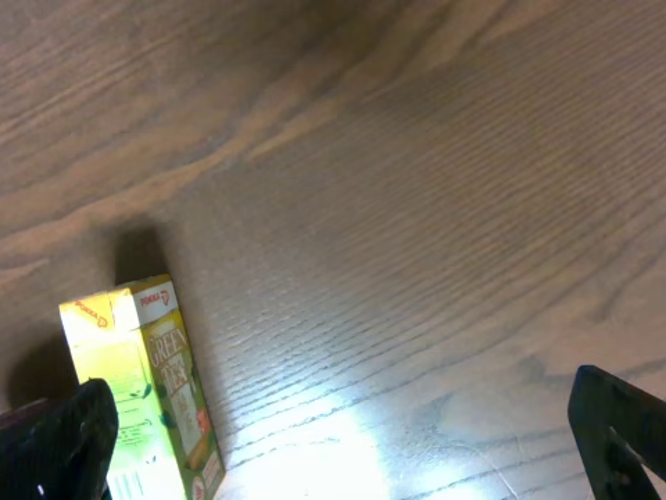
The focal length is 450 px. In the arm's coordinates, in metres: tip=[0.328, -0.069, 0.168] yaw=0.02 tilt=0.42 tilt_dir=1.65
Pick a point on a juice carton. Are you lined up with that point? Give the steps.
Juice carton: pixel (122, 324)
Where the gripper would land: (341, 303)
Error right in the picture ≈ -0.108 m
Error up in the picture ≈ -0.004 m
Picture right, in the arm's axes = (cos(yaw), sin(yaw)) = (cos(0.02), sin(0.02)) = (1.000, 0.020)
Picture up, in the arm's axes = (-sin(yaw), cos(yaw)) = (-0.020, 1.000)
Move = error right × picture right + error up × picture up = -0.108 × (1.000, 0.020) + (-0.004) × (-0.020, 1.000) = (-0.108, -0.006) m
New position = tip + move = (0.328, -0.069) + (-0.108, -0.006) = (0.220, -0.075) m
Length of the move = √((-0.108)² + (-0.006)²) = 0.108 m
Lined up (within 0.02 m)? 0.108 ≥ 0.02, so no
